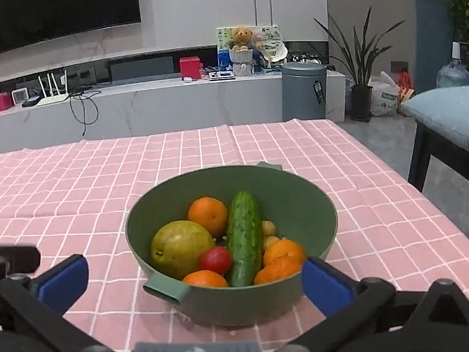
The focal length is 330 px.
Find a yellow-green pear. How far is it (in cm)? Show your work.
Location: (181, 249)
Opposite edges: (156, 232), (199, 260)
Size in pixels = √((199 - 156)² + (260 - 232)²) = 51 px
Real size ≈ 4.6 cm
Distance = focal length × real size / size in pixels = 330 × 4.6 / 51 = 29.8 cm
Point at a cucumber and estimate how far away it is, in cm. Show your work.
Location: (244, 238)
Opposite edges: (227, 239), (264, 239)
Size in pixels = 264 - 227 = 37 px
Real size ≈ 3.7 cm
Distance = focal length × real size / size in pixels = 330 × 3.7 / 37 = 33.0 cm
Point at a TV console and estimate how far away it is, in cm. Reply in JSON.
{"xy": [157, 102], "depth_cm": 184.6}
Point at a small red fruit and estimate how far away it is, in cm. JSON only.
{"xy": [215, 260], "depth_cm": 27.7}
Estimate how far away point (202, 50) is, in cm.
197.3
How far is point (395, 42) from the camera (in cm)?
198.3
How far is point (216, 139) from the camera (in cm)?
63.0
